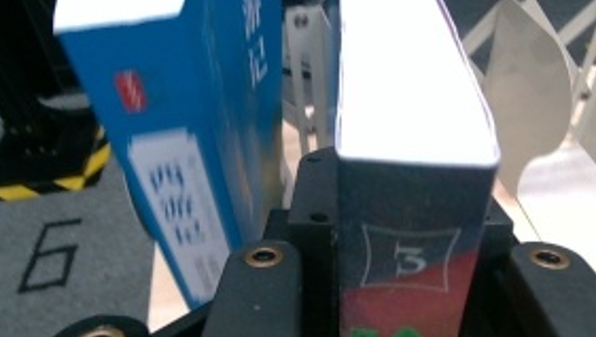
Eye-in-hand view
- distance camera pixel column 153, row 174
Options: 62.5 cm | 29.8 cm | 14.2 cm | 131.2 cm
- 14.2 cm
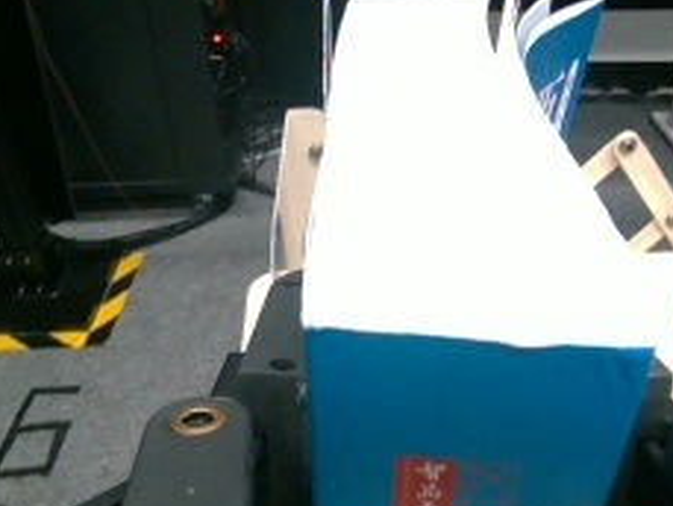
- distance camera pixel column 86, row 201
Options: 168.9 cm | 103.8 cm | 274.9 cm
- 168.9 cm
